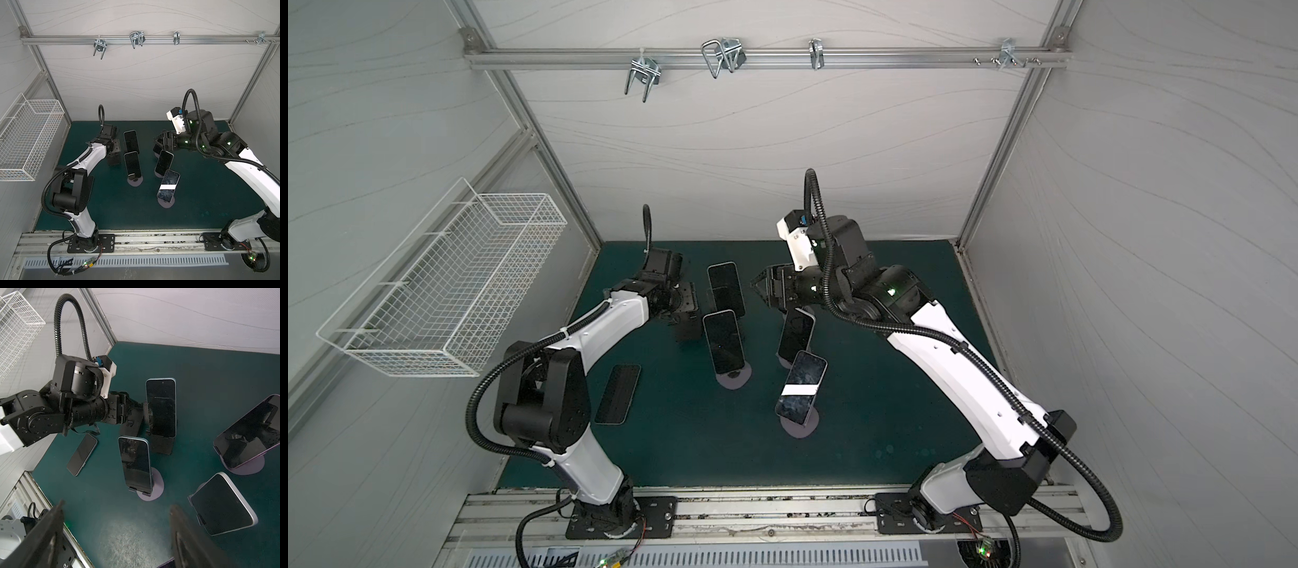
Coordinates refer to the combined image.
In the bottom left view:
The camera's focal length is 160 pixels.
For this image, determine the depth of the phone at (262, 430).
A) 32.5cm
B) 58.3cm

A)

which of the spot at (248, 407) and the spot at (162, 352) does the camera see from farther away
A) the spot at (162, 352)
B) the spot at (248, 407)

A)

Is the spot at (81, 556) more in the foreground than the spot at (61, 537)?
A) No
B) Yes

A)

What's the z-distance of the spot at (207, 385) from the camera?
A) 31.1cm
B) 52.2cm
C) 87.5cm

B)

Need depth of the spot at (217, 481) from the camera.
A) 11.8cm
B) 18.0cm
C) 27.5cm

C)

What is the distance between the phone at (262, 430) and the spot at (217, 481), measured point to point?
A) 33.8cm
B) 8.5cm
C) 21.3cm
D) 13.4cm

D)

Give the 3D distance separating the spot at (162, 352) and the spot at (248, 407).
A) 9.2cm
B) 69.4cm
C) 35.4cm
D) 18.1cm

C)

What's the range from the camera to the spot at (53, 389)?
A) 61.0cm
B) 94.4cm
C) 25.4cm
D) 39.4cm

C)

